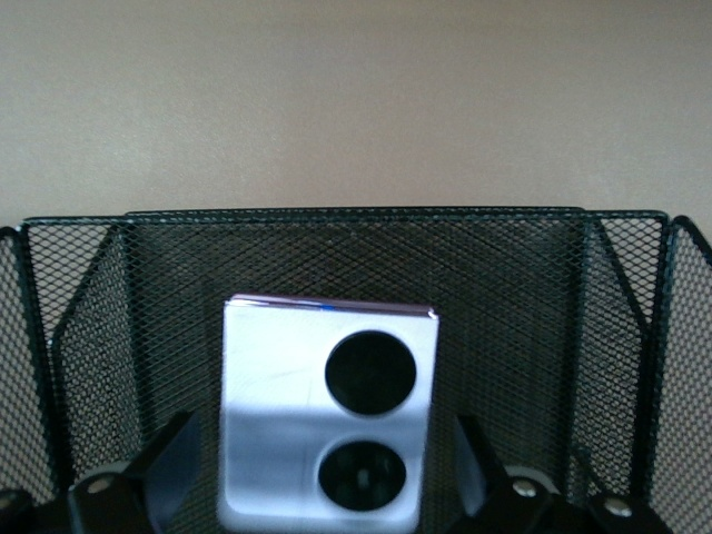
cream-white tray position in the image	Not found
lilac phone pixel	<324, 415>
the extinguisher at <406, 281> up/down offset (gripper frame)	Extinguisher not found
